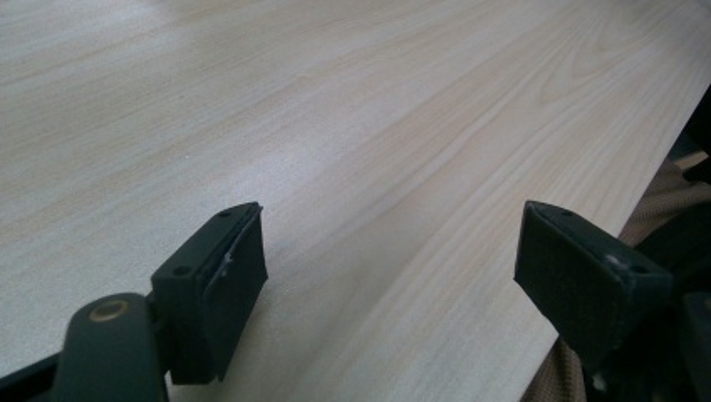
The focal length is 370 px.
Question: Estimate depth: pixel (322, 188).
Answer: 13.6 cm

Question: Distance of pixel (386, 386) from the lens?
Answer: 11.6 cm

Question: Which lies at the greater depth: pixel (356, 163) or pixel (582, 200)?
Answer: pixel (582, 200)

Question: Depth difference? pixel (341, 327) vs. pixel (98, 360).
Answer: 6.9 cm

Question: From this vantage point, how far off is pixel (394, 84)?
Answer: 16.7 cm

